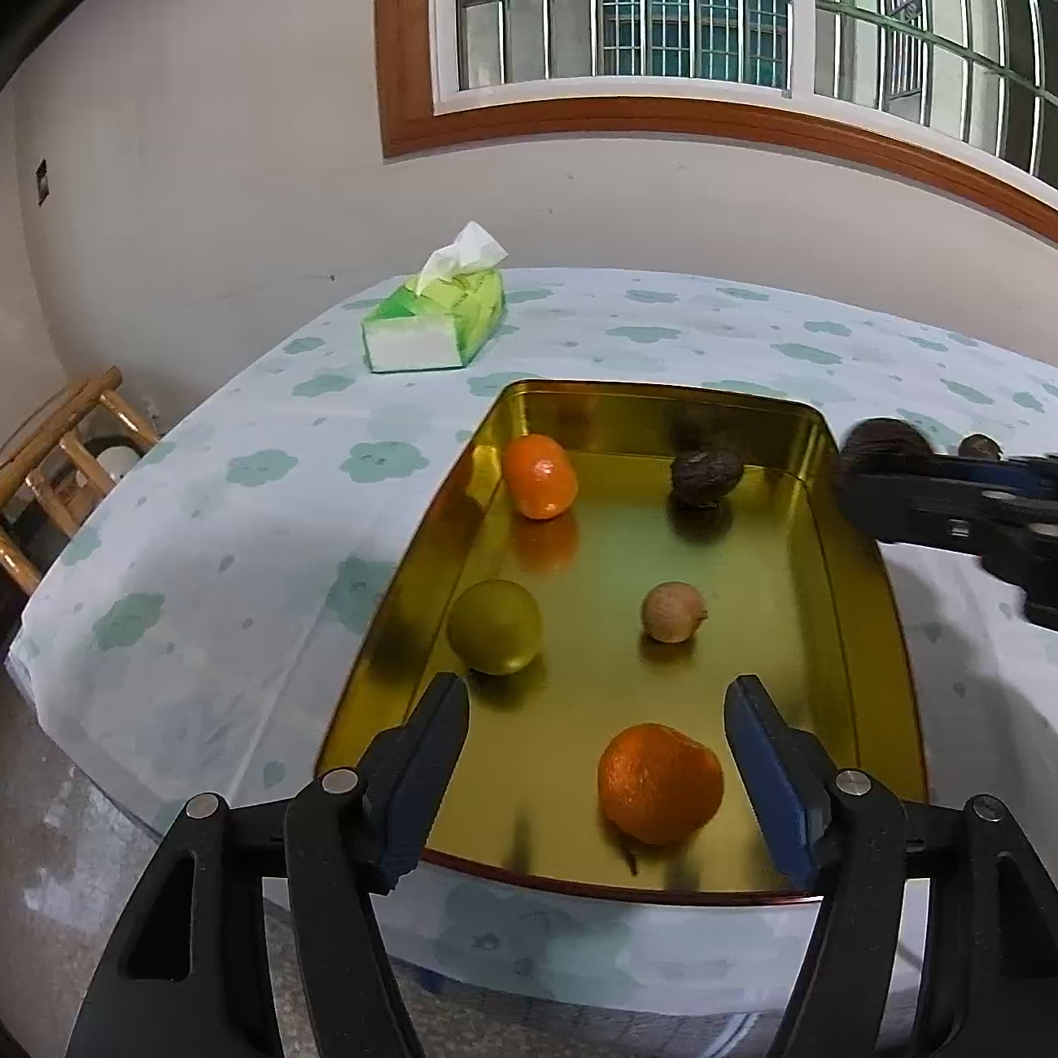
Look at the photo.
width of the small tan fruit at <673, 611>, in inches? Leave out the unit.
1.0

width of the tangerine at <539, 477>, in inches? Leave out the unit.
1.3

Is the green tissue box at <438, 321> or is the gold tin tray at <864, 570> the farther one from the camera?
green tissue box

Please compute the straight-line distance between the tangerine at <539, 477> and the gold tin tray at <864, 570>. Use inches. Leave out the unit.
5.9

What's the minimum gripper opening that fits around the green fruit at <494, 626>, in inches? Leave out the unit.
1.4

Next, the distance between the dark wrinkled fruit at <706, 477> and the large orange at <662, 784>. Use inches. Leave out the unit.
6.2

